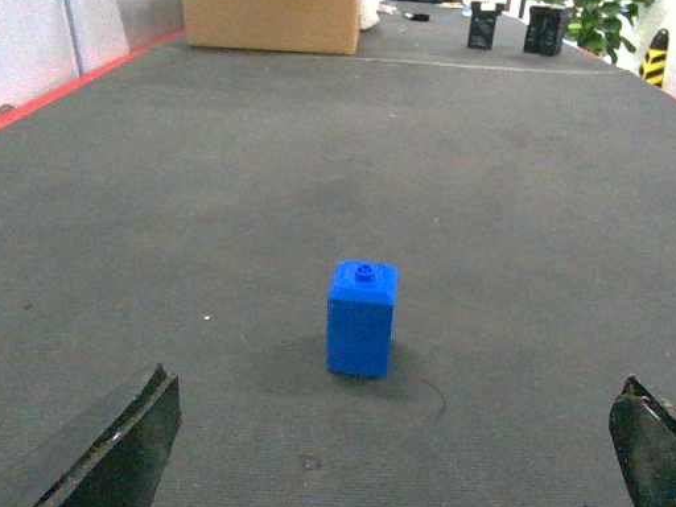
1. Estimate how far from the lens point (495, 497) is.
30.5 centimeters
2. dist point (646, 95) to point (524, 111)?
35.8 centimeters
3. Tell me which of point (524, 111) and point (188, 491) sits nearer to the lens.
Point (188, 491)
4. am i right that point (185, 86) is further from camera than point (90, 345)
Yes
